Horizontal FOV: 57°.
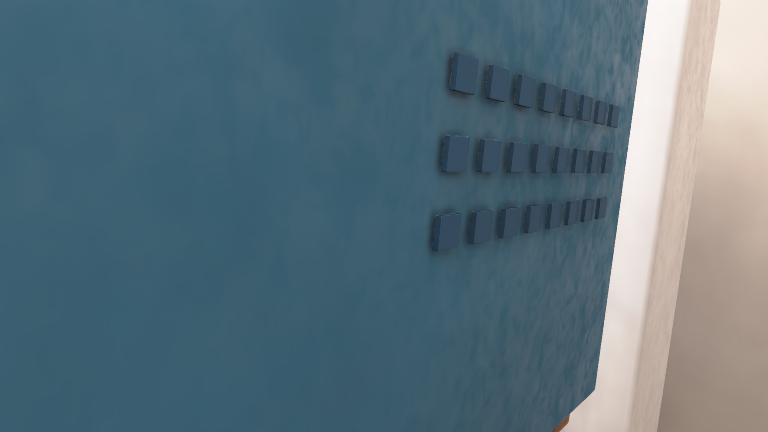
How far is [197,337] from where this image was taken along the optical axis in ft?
1.300

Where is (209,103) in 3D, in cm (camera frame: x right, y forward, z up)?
(-9.3, 37.9, 6.0)

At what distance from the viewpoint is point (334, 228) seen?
0.495 meters

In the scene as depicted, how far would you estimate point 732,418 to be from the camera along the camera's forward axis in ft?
6.140

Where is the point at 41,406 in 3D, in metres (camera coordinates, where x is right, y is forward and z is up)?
(-0.154, 0.319, -0.086)

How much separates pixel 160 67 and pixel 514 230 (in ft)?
1.647

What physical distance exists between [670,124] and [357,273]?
928 millimetres

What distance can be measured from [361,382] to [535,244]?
0.380 meters

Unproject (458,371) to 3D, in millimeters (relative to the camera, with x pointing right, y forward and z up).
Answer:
(76, 718, -158)

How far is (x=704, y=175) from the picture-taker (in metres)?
1.878

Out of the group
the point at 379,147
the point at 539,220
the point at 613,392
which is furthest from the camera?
the point at 613,392

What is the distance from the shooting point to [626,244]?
1311 mm

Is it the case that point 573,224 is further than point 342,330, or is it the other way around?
point 573,224

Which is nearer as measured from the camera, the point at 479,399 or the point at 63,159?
the point at 63,159

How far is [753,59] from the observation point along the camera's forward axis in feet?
5.920

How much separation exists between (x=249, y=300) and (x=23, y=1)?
0.209 m

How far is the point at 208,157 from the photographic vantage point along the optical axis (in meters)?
0.384

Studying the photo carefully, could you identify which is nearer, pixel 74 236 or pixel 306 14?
pixel 74 236

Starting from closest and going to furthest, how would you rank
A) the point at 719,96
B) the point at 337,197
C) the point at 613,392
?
the point at 337,197
the point at 613,392
the point at 719,96

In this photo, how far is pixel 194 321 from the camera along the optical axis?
1.288 ft

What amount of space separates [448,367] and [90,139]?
461mm

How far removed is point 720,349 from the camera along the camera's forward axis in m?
1.878

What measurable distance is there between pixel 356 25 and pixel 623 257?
3.201ft
